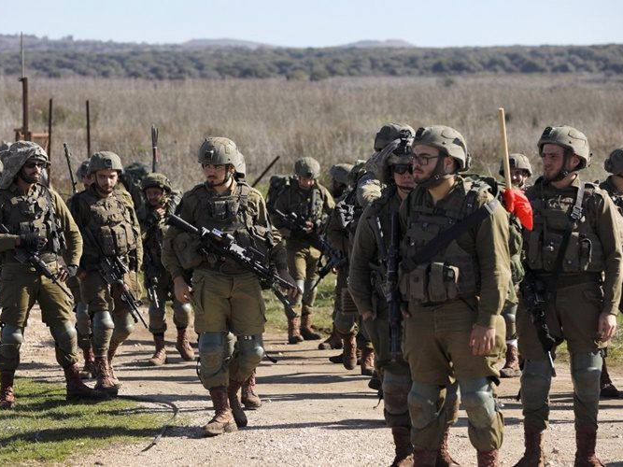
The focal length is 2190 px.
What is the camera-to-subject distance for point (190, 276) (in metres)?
16.4

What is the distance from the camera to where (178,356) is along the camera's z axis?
75.5 ft

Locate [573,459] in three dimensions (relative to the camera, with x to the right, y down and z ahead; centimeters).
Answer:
(163, 141, 1366)

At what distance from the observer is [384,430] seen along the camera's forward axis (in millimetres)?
15288

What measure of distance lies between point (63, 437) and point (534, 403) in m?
4.04

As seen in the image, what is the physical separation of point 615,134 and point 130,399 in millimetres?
34065

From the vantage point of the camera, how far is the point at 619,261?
1277 cm

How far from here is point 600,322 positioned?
41.9ft

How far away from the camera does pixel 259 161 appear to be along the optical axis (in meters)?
48.5

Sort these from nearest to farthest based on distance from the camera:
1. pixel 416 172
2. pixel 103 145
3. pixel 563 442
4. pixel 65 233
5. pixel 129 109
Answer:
pixel 416 172
pixel 563 442
pixel 65 233
pixel 103 145
pixel 129 109

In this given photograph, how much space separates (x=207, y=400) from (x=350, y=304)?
145 centimetres

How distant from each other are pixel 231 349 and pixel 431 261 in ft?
15.6

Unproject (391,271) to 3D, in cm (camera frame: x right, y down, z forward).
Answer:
(44, 21, 1202)

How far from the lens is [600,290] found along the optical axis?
13027mm

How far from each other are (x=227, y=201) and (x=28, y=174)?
199cm

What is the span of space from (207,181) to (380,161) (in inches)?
99.1

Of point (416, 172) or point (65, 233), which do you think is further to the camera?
point (65, 233)

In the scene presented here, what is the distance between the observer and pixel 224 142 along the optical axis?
15510mm

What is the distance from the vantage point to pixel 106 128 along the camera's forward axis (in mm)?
61597

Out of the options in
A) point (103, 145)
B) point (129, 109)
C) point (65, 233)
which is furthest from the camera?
point (129, 109)

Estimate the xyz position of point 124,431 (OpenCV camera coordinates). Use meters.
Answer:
(-1.35, 1.43, 15.82)

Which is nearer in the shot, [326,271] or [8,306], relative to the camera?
[8,306]

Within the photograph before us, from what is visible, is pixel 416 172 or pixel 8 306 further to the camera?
pixel 8 306
